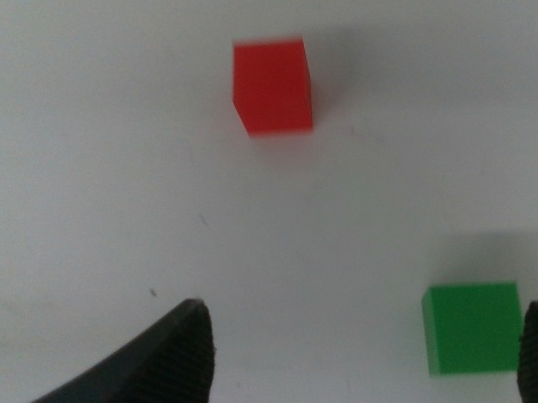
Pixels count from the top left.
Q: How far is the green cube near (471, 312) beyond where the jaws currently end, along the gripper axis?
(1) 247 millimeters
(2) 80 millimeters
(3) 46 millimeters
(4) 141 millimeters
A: (4) 141 millimeters
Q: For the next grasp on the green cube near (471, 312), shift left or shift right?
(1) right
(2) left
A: (1) right
